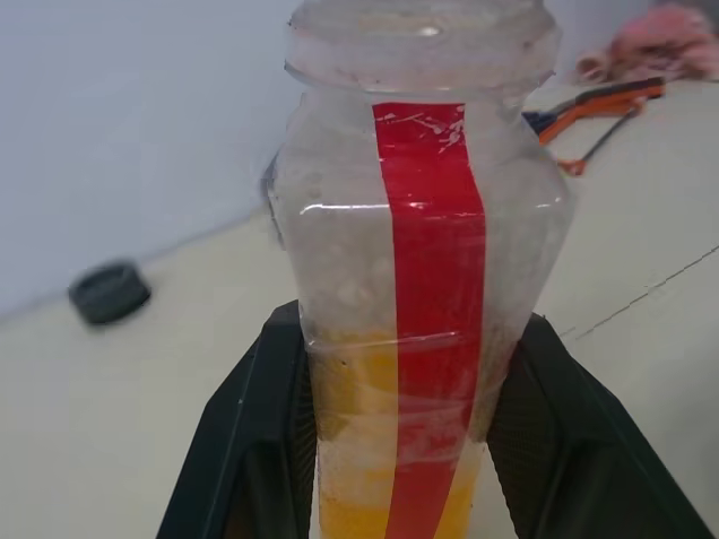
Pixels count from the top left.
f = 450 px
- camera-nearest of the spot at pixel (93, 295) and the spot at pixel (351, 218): The spot at pixel (351, 218).
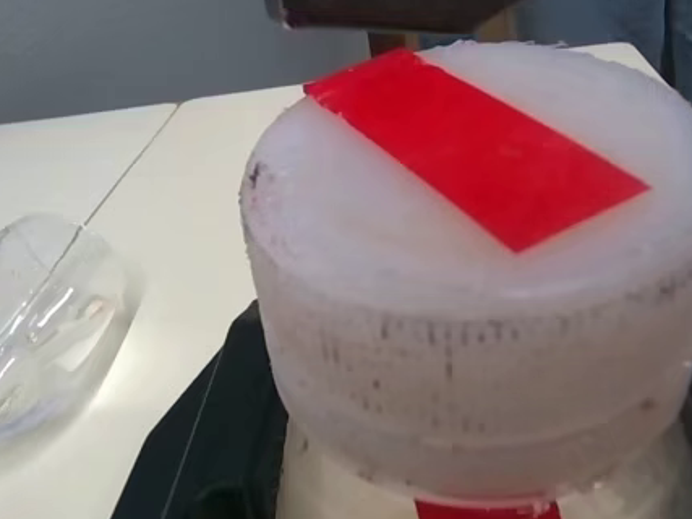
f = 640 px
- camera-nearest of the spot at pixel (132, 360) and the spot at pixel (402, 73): The spot at pixel (402, 73).
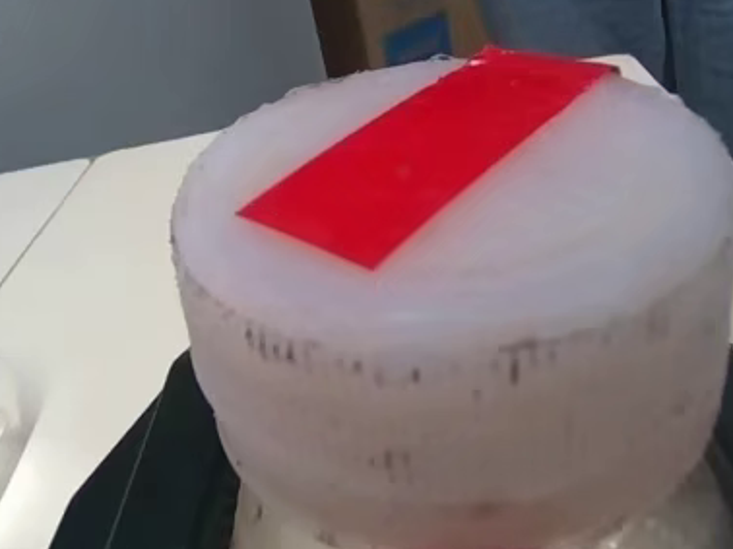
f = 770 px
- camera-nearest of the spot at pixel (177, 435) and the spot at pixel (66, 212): The spot at pixel (177, 435).
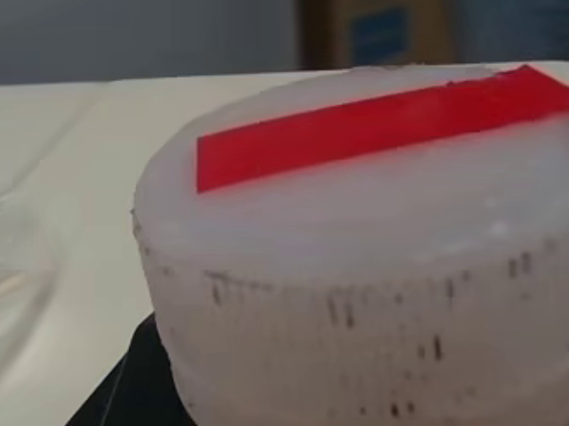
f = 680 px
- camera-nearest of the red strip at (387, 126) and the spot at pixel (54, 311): The red strip at (387, 126).
